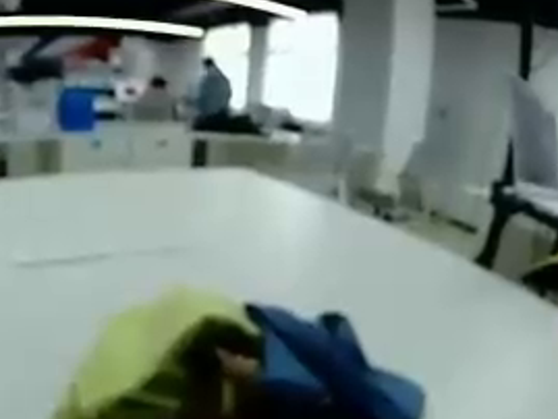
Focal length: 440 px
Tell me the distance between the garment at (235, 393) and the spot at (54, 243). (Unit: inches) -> It comes to 16.7 in.
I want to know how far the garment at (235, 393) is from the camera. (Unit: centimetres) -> 24.5 cm.
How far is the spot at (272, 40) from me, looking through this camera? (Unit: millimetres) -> I'd say 6012 mm.
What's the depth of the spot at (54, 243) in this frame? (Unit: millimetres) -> It's roughly 552 mm from the lens.
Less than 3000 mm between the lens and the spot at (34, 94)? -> Yes
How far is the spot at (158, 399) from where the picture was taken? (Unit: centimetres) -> About 25.0 cm.
